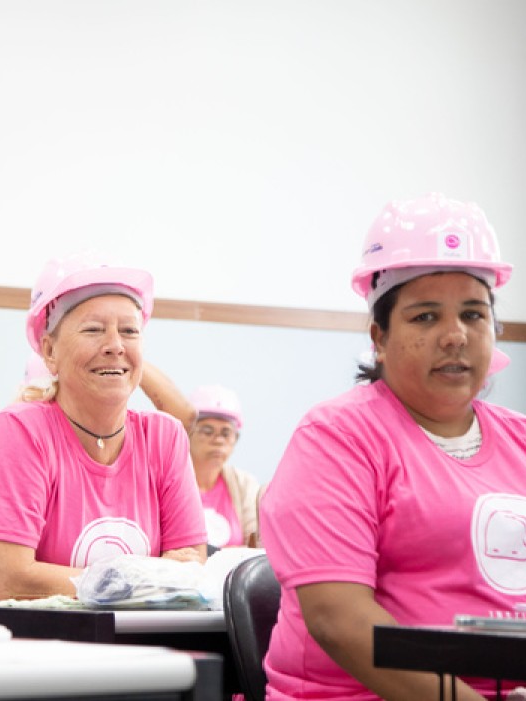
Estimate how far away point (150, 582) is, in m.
2.787
